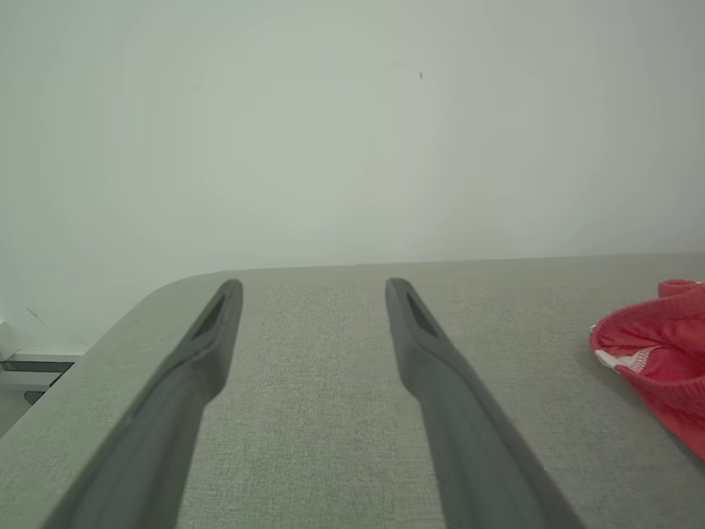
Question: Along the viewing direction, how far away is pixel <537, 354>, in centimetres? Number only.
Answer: 31.4

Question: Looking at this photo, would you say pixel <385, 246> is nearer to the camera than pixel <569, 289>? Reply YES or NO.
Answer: NO

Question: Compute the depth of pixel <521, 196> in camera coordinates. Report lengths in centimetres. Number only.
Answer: 65.8

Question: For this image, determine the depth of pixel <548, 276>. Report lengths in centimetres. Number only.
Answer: 45.5

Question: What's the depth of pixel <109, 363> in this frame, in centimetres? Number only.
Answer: 34.4

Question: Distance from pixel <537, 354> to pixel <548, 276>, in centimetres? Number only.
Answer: 17.3

